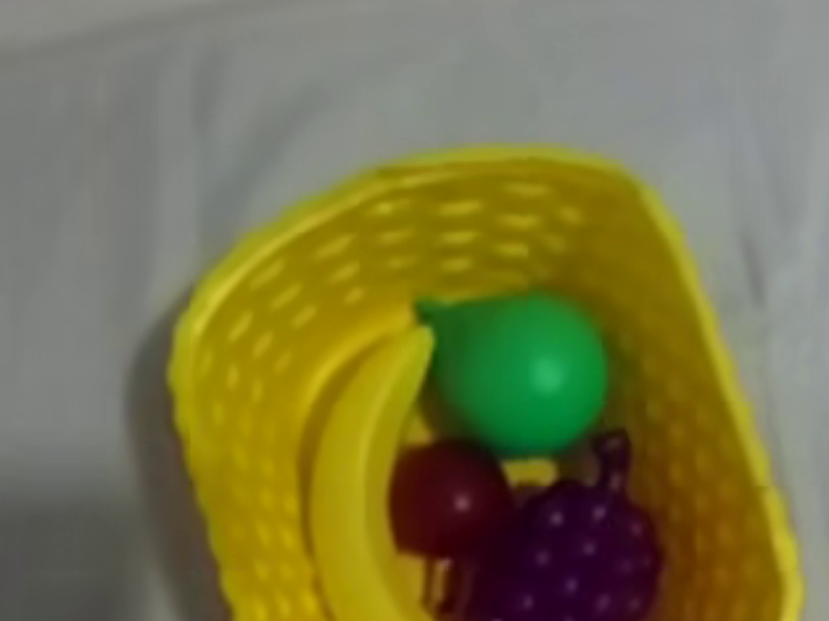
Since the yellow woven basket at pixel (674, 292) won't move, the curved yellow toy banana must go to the right in the image to meet it.
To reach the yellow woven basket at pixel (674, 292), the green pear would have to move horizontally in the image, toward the right.
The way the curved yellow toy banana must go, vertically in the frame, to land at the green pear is up.
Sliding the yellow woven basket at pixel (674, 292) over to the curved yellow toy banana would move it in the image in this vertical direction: down.
